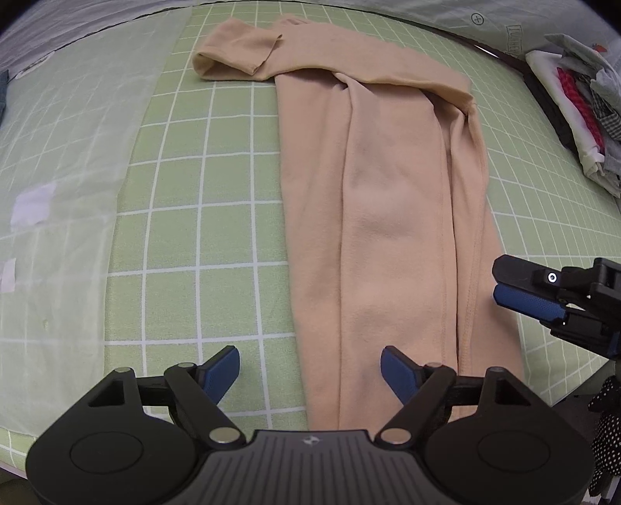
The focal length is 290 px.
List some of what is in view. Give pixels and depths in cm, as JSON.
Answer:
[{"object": "beige garment", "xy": [388, 218], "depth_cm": 18.9}, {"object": "white grid", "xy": [202, 187], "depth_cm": 19.4}]

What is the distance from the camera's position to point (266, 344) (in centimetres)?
17.2

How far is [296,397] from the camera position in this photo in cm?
16.6

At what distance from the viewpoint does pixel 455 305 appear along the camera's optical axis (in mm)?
197

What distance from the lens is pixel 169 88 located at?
0.714 feet

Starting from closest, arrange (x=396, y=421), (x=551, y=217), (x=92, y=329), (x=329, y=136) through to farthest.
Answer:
(x=396, y=421) → (x=92, y=329) → (x=329, y=136) → (x=551, y=217)

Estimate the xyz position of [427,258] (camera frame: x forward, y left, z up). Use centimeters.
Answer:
(20.0, -8.7, 1.8)

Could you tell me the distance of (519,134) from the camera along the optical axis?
1.017ft

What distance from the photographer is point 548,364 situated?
209mm

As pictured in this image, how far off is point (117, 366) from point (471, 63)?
0.665 metres

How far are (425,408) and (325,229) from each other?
0.409ft

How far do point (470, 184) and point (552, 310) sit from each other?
5.61 inches

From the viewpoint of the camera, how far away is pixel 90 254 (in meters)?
0.164

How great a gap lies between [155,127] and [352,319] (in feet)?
0.745

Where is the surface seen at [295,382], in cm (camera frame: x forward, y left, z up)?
(16.9, 0.8, -6.0)

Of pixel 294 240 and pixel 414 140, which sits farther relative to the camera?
pixel 414 140

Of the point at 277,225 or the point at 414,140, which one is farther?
the point at 414,140

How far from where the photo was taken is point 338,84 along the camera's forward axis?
22.2 cm
